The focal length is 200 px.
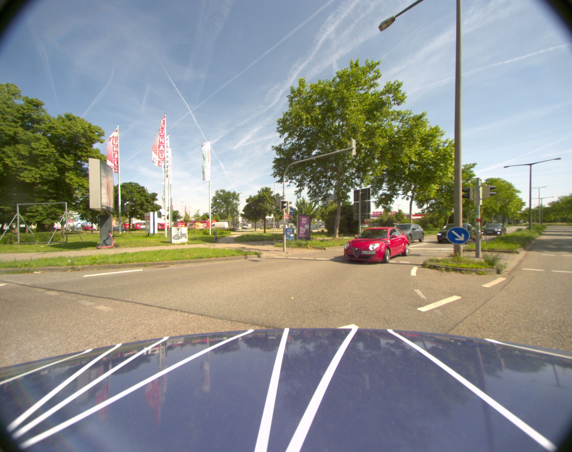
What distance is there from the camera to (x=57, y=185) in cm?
3018

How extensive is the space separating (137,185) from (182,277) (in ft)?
115

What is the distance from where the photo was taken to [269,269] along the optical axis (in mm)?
7857

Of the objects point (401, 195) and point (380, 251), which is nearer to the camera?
point (380, 251)

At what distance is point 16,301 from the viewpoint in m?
4.67

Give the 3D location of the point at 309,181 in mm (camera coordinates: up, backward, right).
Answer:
(4490, -19439, 2135)

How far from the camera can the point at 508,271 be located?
6.94 metres

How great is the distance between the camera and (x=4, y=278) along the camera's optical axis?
22.2 feet

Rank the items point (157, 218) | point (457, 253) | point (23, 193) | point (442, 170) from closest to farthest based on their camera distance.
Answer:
point (457, 253), point (157, 218), point (442, 170), point (23, 193)

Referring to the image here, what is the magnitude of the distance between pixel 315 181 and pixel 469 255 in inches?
454

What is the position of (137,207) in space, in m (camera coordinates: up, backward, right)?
(3.23, -31.23, -23.25)

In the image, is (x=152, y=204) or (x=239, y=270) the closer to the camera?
(x=239, y=270)

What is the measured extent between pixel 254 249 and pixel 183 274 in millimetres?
6578

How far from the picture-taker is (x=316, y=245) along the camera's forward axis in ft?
46.2

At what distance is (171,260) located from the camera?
8.86 m

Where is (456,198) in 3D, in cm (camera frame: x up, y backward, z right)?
(507, -3397, 2859)

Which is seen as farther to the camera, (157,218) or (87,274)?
(157,218)

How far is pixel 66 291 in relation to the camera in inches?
211

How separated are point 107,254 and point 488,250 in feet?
68.5

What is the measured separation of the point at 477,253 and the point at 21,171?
4455 centimetres

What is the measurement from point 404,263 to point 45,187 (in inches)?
1743

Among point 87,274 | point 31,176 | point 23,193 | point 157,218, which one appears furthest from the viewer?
point 23,193

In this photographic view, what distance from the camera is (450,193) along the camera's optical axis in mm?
35831
